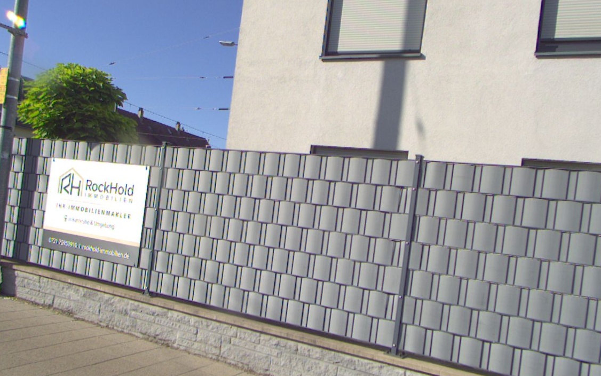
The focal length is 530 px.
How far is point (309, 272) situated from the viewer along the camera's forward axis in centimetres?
439

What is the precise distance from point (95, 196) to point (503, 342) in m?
4.18

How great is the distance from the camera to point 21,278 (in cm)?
586

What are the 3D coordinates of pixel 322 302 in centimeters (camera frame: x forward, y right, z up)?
(433, 17, -91)

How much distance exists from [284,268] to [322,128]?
17.9 ft

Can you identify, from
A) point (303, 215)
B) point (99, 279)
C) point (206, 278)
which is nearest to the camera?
point (303, 215)

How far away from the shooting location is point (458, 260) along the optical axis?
3.90m

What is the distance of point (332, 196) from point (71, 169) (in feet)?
10.4

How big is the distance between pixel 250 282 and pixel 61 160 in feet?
9.12

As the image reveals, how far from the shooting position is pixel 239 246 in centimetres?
469

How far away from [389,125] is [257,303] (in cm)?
543

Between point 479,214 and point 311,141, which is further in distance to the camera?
point 311,141

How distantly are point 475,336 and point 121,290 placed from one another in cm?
345

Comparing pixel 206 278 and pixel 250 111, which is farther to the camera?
pixel 250 111

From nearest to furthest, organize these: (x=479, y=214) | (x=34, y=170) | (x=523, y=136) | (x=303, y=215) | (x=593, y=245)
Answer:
(x=593, y=245)
(x=479, y=214)
(x=303, y=215)
(x=34, y=170)
(x=523, y=136)

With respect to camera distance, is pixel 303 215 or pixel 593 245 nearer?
pixel 593 245

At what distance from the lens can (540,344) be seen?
3.60 m

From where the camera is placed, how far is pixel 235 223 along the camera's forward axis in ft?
15.5

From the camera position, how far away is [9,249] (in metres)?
6.10

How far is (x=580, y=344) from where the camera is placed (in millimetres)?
3510

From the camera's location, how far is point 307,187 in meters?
4.48

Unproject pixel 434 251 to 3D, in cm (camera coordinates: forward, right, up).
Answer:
(397, 99, -46)

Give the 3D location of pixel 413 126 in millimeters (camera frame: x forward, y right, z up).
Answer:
(9064, 1879, 972)
